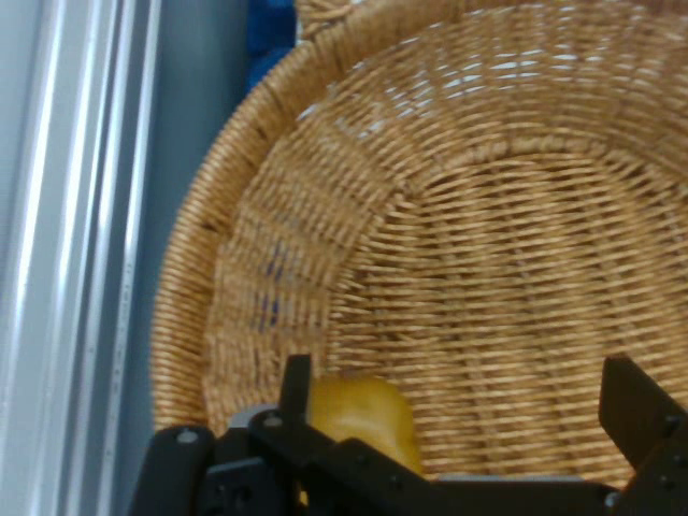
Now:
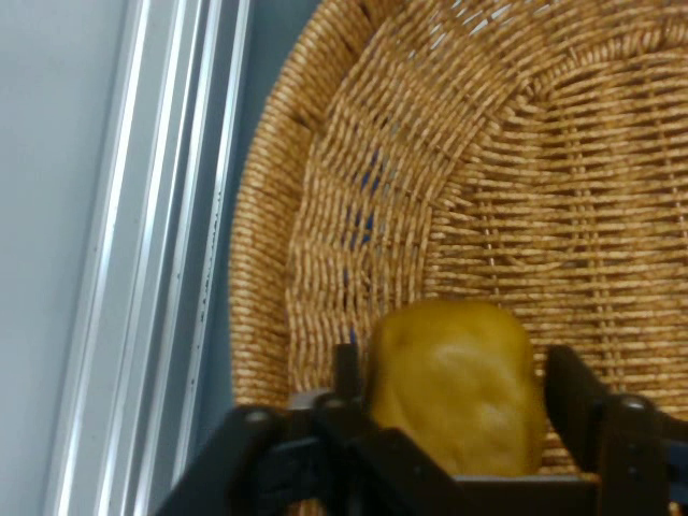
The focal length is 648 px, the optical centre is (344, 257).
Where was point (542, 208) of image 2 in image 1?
[421, 290]
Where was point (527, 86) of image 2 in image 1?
[403, 186]
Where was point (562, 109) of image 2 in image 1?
[432, 205]
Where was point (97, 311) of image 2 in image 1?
[9, 392]
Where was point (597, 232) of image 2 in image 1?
[466, 311]
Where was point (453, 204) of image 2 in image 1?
[348, 287]
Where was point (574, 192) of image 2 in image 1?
[446, 277]
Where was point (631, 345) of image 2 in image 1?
[500, 406]
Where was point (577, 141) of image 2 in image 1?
[446, 233]
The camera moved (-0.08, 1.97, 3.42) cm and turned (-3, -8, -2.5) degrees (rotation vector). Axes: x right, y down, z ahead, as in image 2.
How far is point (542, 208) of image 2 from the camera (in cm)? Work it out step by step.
Same point in image 1: (421, 290)
Lens distortion: small
Corrected for the turn = (421, 290) rotated by (3, 8, 2.5) degrees = (514, 262)
Parallax in y = 262 - 208 = 54 px
Pixels from centre = 262 - 257 = 5 px
Depth = (focal length · move down - pixels from centre · move ahead) / parallax = (648 · 1.97 - 5 · 3.42) / 54 = (1276.56 - 17.1) / 54 = 1259.46 / 54 = 23.3 cm
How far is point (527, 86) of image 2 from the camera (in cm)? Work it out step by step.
Same point in image 1: (403, 186)
Lens distortion: small
Corrected for the turn = (403, 186) rotated by (3, 8, 2.5) degrees = (501, 154)
Parallax in y = 154 - 86 = 68 px
Pixels from centre = 154 - 257 = -103 px
Depth = (focal length · move down - pixels from centre · move ahead) / parallax = (648 · 1.97 - (-103) · 3.42) / 68 = (1276.56 - (-352.26)) / 68 = 1628.82 / 68 = 24.0 cm
